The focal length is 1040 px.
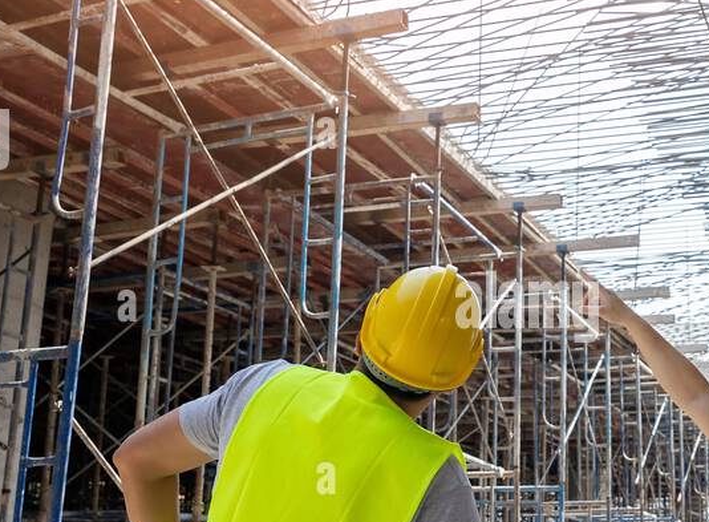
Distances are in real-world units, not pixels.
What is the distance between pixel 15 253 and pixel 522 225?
5.70 meters

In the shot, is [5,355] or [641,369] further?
[641,369]

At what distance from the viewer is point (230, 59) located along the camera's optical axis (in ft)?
31.1

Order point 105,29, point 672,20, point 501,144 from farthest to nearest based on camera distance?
point 501,144
point 672,20
point 105,29

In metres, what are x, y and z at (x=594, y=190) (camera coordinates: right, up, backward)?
(2.88, 0.85, -12.36)

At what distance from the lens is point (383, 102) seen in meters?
10.6

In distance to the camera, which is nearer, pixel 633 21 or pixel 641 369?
pixel 633 21

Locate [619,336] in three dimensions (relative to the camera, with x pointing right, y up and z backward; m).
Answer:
(4.90, -1.39, -18.75)

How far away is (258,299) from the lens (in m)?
11.9

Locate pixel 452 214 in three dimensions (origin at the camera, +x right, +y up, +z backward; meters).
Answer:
(1.18, 0.54, -12.48)

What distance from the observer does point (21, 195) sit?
12.1m

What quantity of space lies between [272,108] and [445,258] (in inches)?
127

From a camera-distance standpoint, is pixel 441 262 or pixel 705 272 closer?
pixel 441 262

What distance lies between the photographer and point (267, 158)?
12.3 meters

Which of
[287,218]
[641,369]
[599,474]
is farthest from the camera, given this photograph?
[599,474]

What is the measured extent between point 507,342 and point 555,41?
9089 mm

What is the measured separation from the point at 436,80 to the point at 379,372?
8.04 metres

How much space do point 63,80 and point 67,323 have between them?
6.55 meters

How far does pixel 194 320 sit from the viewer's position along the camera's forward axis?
18.1m

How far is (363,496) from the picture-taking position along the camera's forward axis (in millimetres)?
2235

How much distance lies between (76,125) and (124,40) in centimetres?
175

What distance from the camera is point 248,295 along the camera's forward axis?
16.8 m

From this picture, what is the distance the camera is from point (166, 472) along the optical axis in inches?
114
